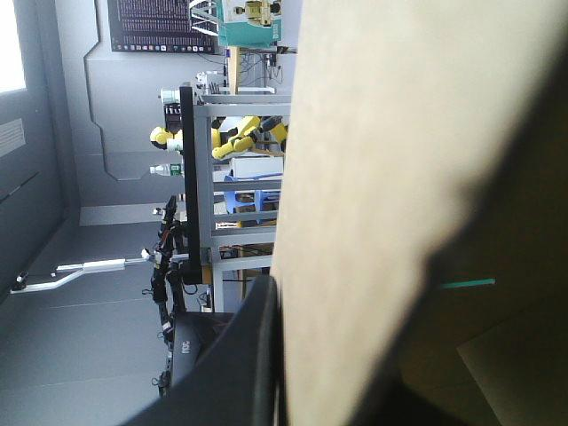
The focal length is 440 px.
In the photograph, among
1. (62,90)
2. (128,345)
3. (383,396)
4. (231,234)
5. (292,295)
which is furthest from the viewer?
(62,90)

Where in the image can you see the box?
(373,177)

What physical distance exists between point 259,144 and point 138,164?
3.184 m

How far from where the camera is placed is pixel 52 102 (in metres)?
5.655

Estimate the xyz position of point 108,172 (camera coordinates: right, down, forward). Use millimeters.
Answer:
(-2391, -256, 6133)

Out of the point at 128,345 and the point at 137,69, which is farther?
the point at 137,69

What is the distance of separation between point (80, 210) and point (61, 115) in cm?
133.5

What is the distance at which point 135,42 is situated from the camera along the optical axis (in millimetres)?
5780

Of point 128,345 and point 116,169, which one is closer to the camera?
point 128,345

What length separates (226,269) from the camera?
7.089 feet

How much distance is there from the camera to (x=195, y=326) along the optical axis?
1949 mm

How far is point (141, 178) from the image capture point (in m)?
6.245

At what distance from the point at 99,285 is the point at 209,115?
3.541 m

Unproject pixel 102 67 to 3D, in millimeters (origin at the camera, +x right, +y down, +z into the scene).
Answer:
(-2322, -1620, 5768)

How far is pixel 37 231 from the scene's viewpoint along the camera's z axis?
5.389 meters

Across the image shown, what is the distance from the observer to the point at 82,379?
3577mm

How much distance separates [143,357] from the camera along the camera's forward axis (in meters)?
3.831

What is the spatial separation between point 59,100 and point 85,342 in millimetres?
3219
